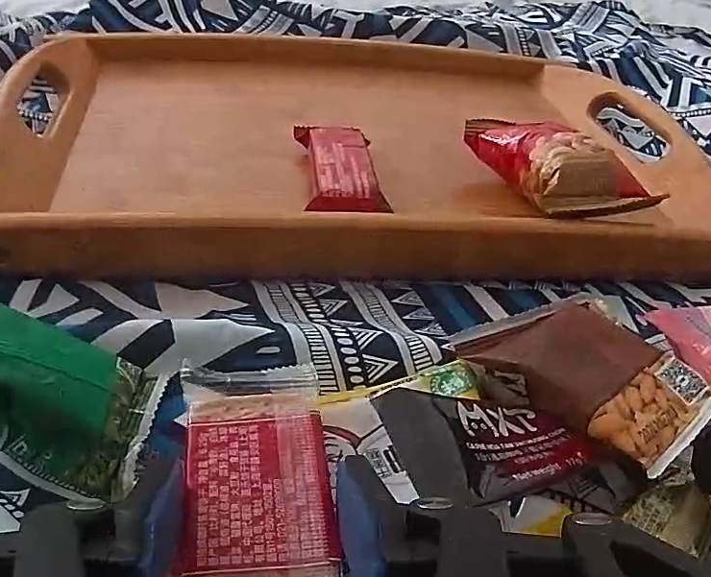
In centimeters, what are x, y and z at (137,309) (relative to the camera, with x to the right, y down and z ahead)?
(-7.4, 0.7, 23.8)

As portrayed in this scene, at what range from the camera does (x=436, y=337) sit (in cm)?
24.2

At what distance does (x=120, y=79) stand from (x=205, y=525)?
34.4 cm

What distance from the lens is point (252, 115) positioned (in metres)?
0.376

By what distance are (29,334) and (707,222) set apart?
0.301 meters

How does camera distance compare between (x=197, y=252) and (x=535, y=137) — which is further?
(x=535, y=137)

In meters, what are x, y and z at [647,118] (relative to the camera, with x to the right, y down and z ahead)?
(0.174, -0.099, 0.392)

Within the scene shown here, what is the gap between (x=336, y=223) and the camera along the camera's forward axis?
25.6 cm

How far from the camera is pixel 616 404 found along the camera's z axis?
17.9 cm

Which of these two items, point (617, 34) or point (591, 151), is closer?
point (591, 151)

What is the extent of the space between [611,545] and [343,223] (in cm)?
18.2

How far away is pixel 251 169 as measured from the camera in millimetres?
325

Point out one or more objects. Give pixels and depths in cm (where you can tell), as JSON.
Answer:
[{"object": "red bar", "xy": [345, 167], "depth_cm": 29.8}, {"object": "green packet", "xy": [40, 400], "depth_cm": 16.4}, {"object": "brown almond packet", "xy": [607, 391], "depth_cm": 18.2}, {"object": "black packet", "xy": [502, 453], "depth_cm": 16.8}, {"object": "red-and-clear wafer pack", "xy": [257, 511]}, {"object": "wooden tray", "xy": [175, 252], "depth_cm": 25.0}]

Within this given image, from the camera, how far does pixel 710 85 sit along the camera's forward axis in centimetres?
60.6

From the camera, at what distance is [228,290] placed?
257 mm

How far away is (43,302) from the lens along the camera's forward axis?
0.767ft

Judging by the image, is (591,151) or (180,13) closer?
(591,151)

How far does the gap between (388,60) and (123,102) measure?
0.184 metres
